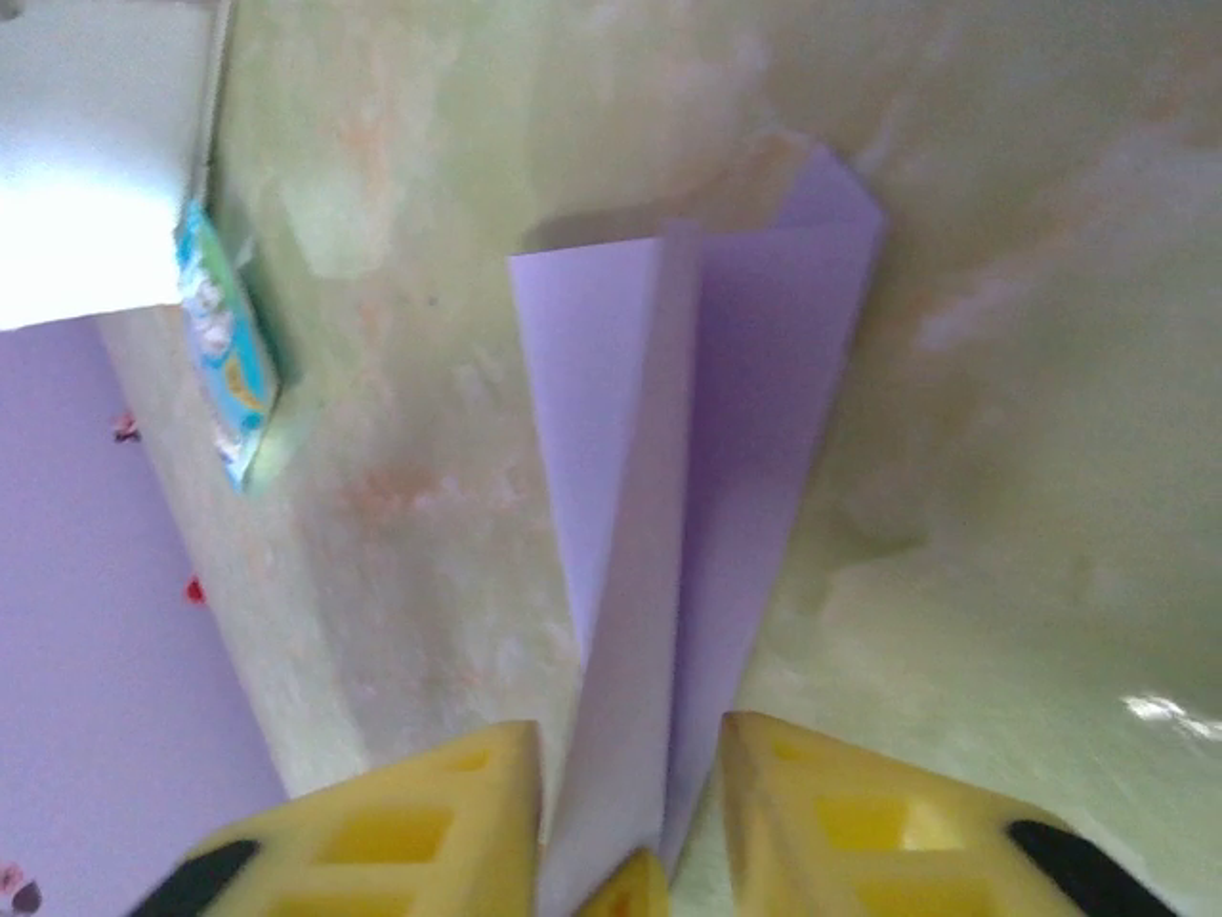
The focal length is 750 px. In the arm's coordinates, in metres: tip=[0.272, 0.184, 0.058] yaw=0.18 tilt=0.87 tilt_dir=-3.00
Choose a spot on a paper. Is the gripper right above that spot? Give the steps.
Paper: pixel (745, 319)
Going straight down, the gripper lands at: (843, 609)
Error right in the image ≈ -0.018 m
Error up in the image ≈ 0.045 m
Image right, in the arm's axes = (cos(yaw), sin(yaw)) = (cos(0.18), sin(0.18)) = (0.984, 0.179)
Image up, in the arm's axes = (-sin(yaw), cos(yaw)) = (-0.179, 0.984)
Move = error right * image right + error up * image up = -0.018 * (0.984, 0.179) + 0.045 * (-0.179, 0.984) = (-0.026, 0.041) m
Goal = tip + move = (0.272, 0.184) + (-0.026, 0.041) = (0.246, 0.225) m
Length of the move = sqrt((-0.026)^2 + 0.041^2) = 0.049 m
Lined up (within 0.02 m)? 0.049 >= 0.02, so no
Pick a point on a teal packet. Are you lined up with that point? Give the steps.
Teal packet: pixel (231, 358)
Going straight down, the gripper lands at: (843, 609)
Error right in the image ≈ -0.245 m
Error up in the image ≈ 0.001 m
Image right, in the arm's axes = (cos(yaw), sin(yaw)) = (cos(0.18), sin(0.18)) = (0.984, 0.179)
Image up, in the arm's axes = (-sin(yaw), cos(yaw)) = (-0.179, 0.984)
Move = error right * image right + error up * image up = -0.245 * (0.984, 0.179) + 0.001 * (-0.179, 0.984) = (-0.241, -0.043) m
Goal = tip + move = (0.272, 0.184) + (-0.241, -0.043) = (0.031, 0.141) m
Length of the move = sqrt((-0.241)^2 + (-0.043)^2) = 0.245 m
Lined up (within 0.02 m)? 0.245 >= 0.02, so no
